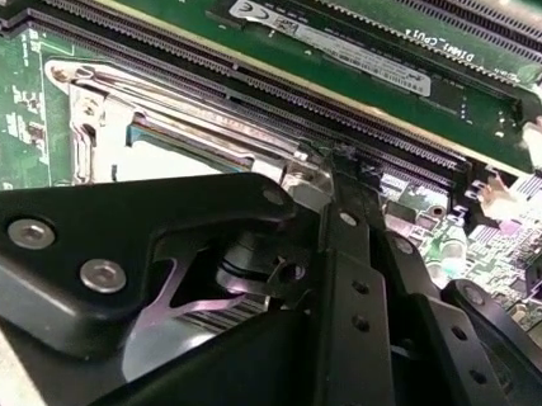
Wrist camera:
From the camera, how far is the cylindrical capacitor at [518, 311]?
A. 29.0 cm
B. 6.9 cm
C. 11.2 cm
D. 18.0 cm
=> D
